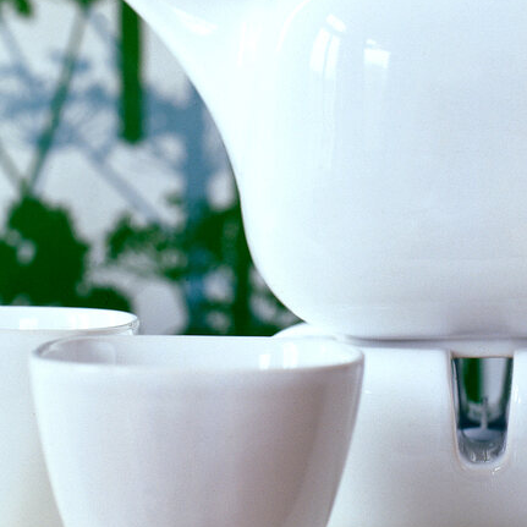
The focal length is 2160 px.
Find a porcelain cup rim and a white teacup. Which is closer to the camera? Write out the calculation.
Porcelain cup rim: at (192, 363), depth ≈ 64.2 cm
White teacup: at (196, 472), depth ≈ 56.7 cm
Depths: 56.7 < 64.2
Answer: white teacup
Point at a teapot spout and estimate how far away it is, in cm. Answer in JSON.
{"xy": [192, 27], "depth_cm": 73.4}
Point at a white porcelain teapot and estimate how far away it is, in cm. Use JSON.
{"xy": [464, 113], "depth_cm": 66.0}
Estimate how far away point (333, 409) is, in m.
0.580
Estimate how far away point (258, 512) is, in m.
0.573
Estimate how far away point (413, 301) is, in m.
0.672
